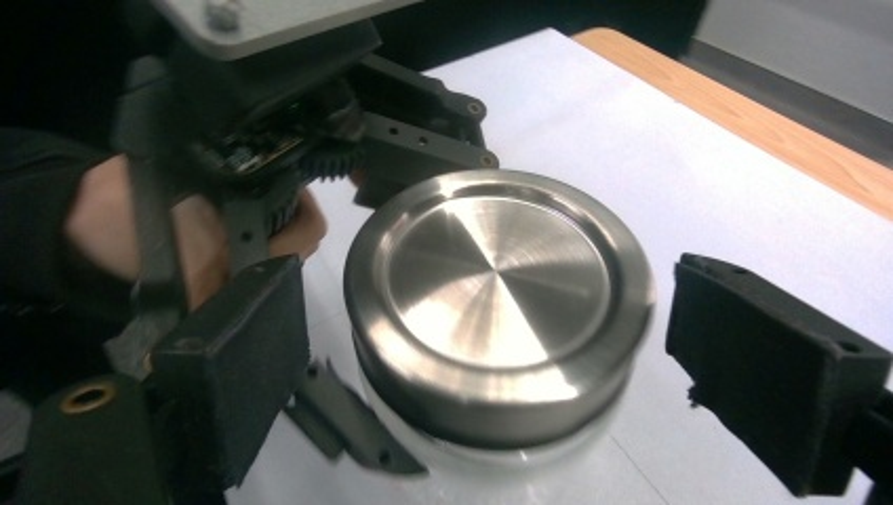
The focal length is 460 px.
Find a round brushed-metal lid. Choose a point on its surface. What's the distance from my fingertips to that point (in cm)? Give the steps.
Where the fingertips would meet: at (482, 278), depth ≈ 11.2 cm
Round brushed-metal lid: at (500, 295), depth ≈ 11.0 cm
Forward = object depth - fingertip depth = 11.0 - 11.2 = -0.2 cm
Right of the fingertips ≈ 0.4 cm
Down from the fingertips ≈ 0.4 cm
Straight-line distance = √(forward² + right² + down²) = √((-0.2)² + 0.4² + 0.4²) = 0.6 cm
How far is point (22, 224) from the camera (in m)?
0.176
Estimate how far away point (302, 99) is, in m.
0.127
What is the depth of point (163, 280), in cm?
10.4
